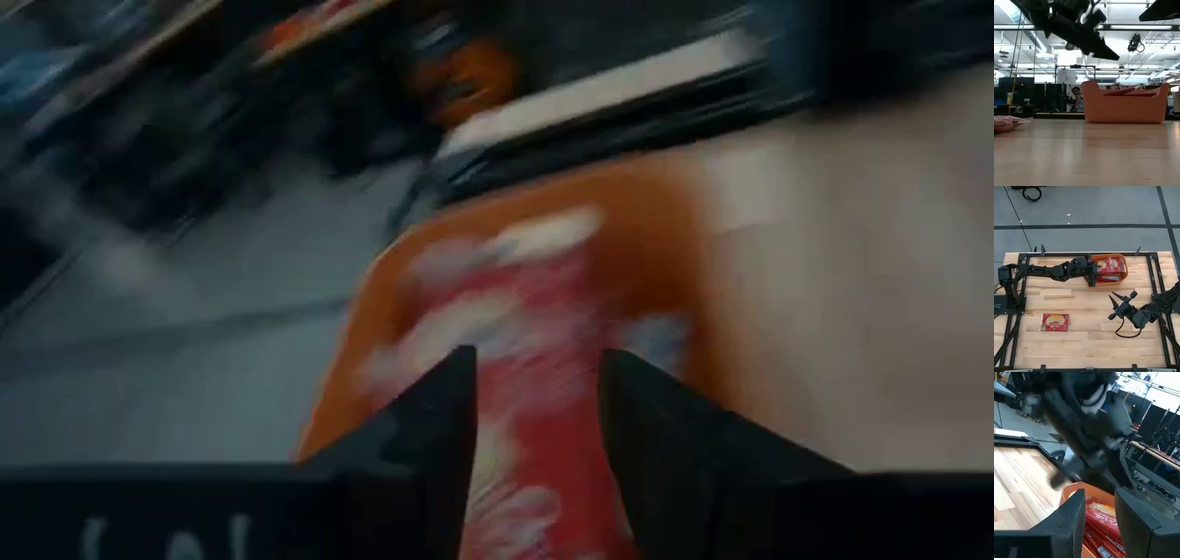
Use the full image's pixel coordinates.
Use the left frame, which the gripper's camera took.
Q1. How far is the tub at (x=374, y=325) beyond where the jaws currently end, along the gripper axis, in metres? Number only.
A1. 0.135

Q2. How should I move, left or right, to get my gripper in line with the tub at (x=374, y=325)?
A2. left

